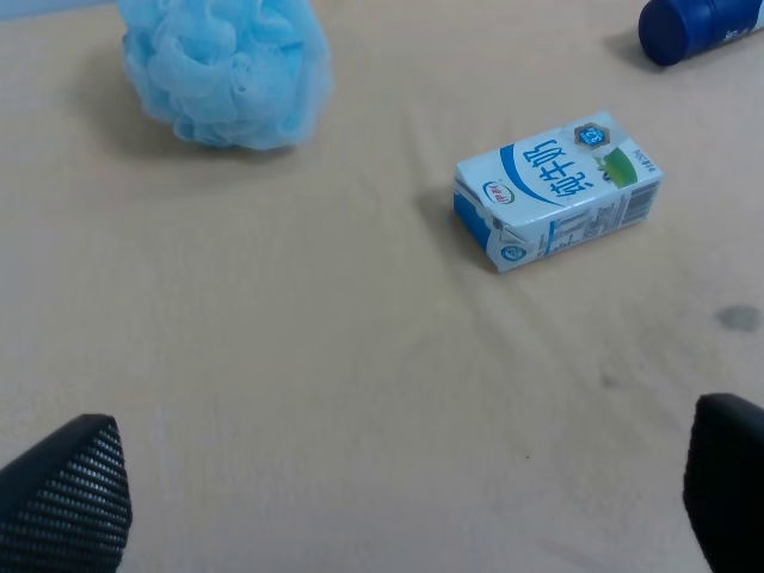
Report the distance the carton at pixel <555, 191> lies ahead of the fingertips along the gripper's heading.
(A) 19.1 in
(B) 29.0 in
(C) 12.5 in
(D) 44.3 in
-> C
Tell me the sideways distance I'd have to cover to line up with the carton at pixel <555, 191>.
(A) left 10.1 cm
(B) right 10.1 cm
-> B
